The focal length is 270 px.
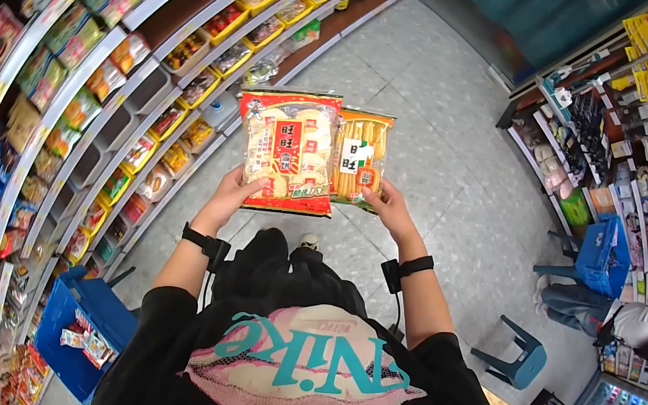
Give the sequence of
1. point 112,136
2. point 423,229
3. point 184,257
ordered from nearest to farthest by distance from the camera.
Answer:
point 184,257 < point 112,136 < point 423,229

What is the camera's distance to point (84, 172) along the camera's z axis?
69.0 centimetres

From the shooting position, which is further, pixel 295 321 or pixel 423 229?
pixel 423 229

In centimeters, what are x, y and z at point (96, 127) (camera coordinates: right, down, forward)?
(-67.1, -22.6, 57.4)

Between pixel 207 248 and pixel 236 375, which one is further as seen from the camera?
pixel 207 248

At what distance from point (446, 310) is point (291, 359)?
0.997 feet

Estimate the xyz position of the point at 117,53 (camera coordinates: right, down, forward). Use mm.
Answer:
(-532, -395, 478)

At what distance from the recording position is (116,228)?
114.5 cm

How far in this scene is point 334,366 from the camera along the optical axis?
0.260 meters

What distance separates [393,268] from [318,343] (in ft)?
0.897

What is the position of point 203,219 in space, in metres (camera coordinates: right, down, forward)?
(-0.217, 0.032, 0.456)

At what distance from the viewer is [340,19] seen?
1390mm

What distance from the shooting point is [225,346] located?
253 millimetres

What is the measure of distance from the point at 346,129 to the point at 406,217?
212 mm

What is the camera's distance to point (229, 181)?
49.0 cm

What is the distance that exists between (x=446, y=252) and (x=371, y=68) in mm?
1178

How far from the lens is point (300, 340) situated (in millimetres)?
285

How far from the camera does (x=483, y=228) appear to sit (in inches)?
59.18

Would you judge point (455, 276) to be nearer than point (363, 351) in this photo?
No

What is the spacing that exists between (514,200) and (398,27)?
138.9cm

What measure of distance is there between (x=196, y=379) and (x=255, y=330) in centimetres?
9.6

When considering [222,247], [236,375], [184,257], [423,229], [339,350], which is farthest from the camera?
[423,229]

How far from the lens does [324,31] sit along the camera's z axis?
136.7cm
